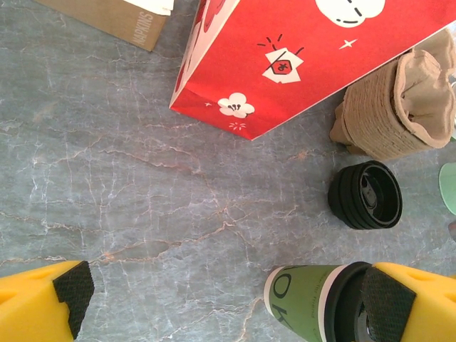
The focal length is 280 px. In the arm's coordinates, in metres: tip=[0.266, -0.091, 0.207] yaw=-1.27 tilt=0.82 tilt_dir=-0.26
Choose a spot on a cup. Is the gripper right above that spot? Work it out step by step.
Cup: at (315, 301)
Going straight down, the gripper lands at: (126, 249)
Gap right in the image ~ 0.141 m
Gap up in the image ~ -0.044 m
Image right, in the arm's axes = (cos(yaw), sin(yaw)) = (cos(-1.27), sin(-1.27)) = (0.296, -0.955)
Image up, in the arm's axes = (-sin(yaw), cos(yaw)) = (0.955, 0.296)
Move = gap right * image right + gap up * image up = 0.141 * (0.296, -0.955) + (-0.044) * (0.955, 0.296) = (0.000, -0.148) m
Goal = tip + move = (0.266, -0.091) + (0.000, -0.148) = (0.266, -0.239) m
Length of the move = sqrt(0.000**2 + (-0.148)**2) = 0.148 m
Lined up (within 0.02 m)? 0.148 >= 0.02, so no
